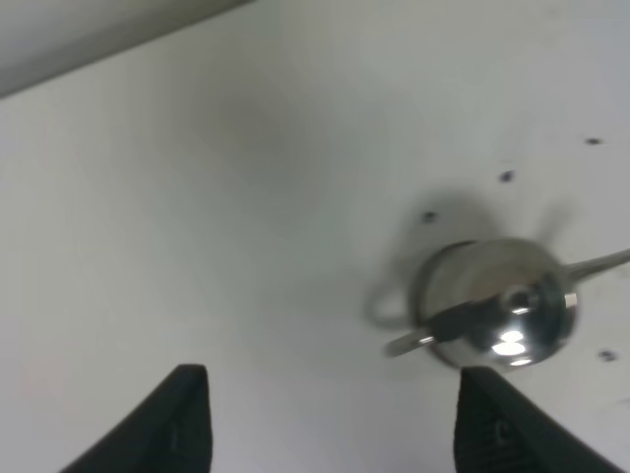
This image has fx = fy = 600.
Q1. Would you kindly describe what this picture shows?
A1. The picture shows a shiny, rounded metallic object with a dark handle-like part resting on a pale surface marked with several small dark spots, with two dark gripper fingers at the lower edge.

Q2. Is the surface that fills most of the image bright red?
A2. No, it is pale grey or white.

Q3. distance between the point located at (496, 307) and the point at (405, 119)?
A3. about 17.7 cm

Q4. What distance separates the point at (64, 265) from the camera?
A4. about 44.1 cm

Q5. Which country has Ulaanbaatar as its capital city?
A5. Mongolia.

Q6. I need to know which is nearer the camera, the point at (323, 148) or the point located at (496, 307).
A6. the point located at (496, 307)

